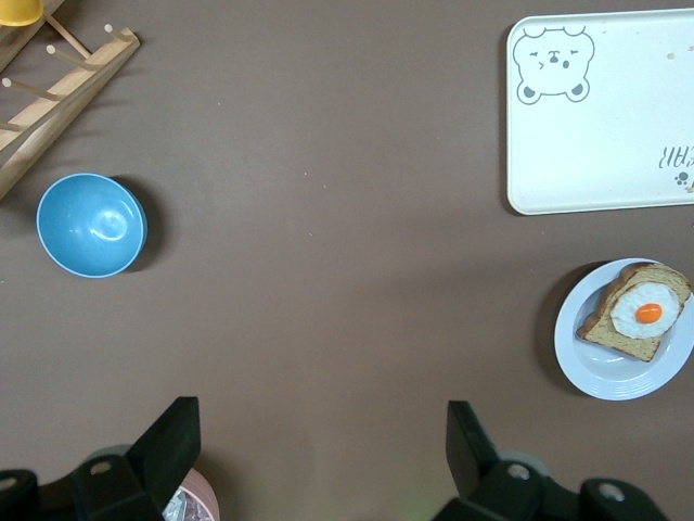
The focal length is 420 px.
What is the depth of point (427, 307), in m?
0.633
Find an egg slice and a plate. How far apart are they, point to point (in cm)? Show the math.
Egg slice: at (646, 309), depth ≈ 59.3 cm
Plate: at (605, 373), depth ≈ 64.0 cm
Offset in the image plane ≈ 10.7 cm
Depth offset = 64.0 - 59.3 = 4.7 cm
Straight-line distance = √(offset in the image plane² + depth offset²) = √(10.7² + 4.7²) = 11.7 cm
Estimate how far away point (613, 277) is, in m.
0.606
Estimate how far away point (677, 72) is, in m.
0.592
